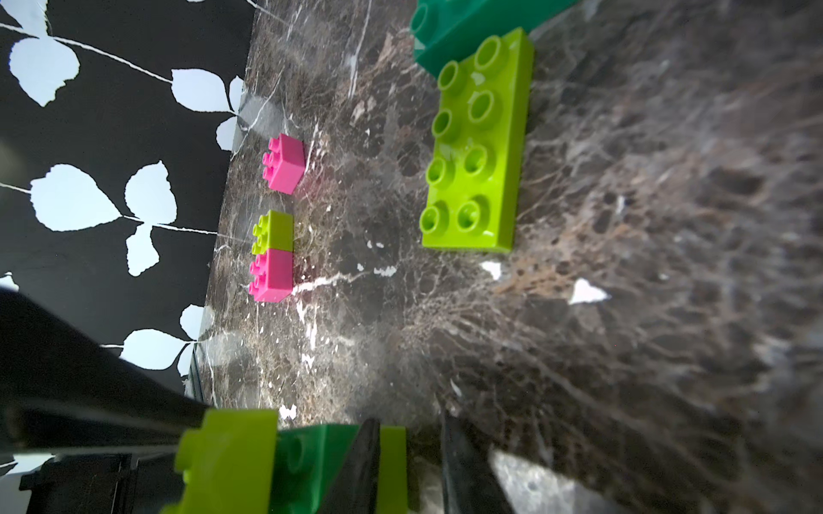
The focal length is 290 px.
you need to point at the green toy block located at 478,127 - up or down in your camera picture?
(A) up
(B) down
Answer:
(A)
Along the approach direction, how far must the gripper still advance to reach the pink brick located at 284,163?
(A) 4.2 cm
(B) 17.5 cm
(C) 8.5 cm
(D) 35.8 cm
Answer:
(B)
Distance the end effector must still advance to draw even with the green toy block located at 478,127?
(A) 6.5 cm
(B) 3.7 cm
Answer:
(B)
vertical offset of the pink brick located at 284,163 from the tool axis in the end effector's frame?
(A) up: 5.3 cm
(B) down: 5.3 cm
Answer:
(A)
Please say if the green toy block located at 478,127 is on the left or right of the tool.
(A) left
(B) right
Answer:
(B)
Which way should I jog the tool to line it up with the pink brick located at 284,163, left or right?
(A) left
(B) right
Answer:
(A)
